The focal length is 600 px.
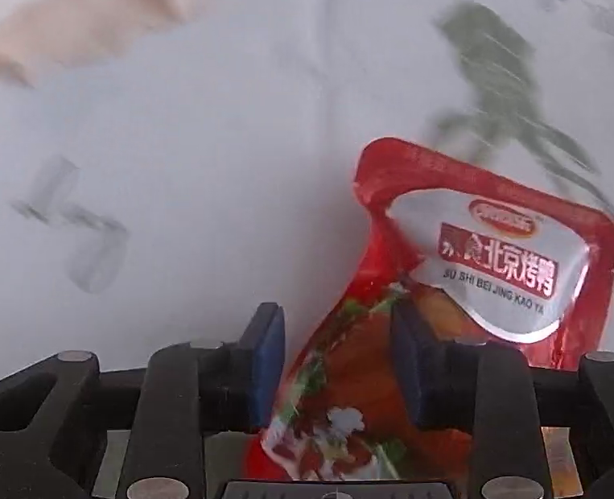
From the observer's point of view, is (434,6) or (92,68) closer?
(92,68)

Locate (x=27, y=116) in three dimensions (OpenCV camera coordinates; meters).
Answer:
(-0.102, -0.046, 0.198)

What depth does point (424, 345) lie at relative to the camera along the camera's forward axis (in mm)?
112

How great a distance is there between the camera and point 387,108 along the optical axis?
23.3cm

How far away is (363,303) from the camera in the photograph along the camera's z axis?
154mm

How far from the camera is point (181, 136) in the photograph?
0.21m

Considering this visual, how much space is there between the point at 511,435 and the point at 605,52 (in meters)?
0.28

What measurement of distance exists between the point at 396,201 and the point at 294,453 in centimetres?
8.2

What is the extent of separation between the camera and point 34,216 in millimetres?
183

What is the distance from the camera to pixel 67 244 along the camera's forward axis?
181 mm

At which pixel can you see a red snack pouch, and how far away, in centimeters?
(462,286), 16.6 centimeters

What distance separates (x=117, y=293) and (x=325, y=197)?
0.256ft

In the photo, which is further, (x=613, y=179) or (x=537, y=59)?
(x=537, y=59)

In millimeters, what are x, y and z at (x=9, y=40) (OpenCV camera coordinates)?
(-111, -73, 192)

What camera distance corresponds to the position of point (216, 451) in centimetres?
15.2

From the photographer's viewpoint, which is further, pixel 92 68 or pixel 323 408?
pixel 92 68

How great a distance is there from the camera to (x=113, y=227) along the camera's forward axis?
0.19 m

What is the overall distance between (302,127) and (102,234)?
0.08 m
